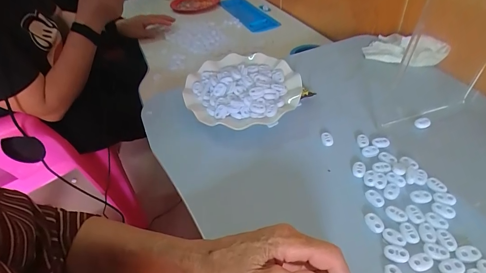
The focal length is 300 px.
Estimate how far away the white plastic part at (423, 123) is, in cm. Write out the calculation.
Endpoints: (413, 123), (431, 123)
True size ≈ 2.3 cm
Apparent size = 431 - 413 = 18 px
Distance from the camera = focal length * true size / apparent size = 300 * 2.3 / 18 = 38.3 cm
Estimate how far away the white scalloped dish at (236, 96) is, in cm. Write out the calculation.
Endpoints: (182, 93), (303, 89)
True size ≈ 18.5 cm
Apparent size = sqrt((303 - 182)^2 + (93 - 89)^2) = 121 px
Distance from the camera = focal length * true size / apparent size = 300 * 18.5 / 121 = 45.9 cm
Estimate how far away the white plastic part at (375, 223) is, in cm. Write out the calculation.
Endpoints: (367, 213), (381, 232)
True size ≈ 2.5 cm
Apparent size = sqrt((381 - 367)^2 + (232 - 213)^2) = 24 px
Distance from the camera = focal length * true size / apparent size = 300 * 2.5 / 24 = 31.2 cm
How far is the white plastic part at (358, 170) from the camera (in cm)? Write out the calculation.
Endpoints: (358, 161), (358, 177)
True size ≈ 2.0 cm
Apparent size = 177 - 161 = 16 px
Distance from the camera = focal length * true size / apparent size = 300 * 2.0 / 16 = 37.5 cm
